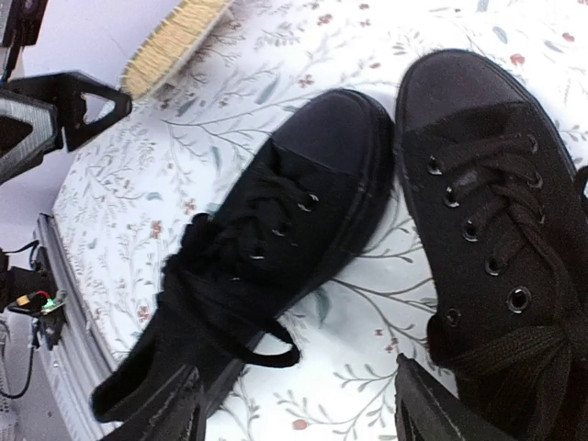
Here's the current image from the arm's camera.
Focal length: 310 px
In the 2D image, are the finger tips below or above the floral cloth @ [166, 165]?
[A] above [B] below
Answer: B
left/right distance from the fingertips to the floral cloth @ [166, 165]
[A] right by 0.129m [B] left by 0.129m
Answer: B
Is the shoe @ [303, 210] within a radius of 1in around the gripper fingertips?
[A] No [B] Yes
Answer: A
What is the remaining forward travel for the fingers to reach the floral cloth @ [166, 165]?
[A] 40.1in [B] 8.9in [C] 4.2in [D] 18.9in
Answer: B
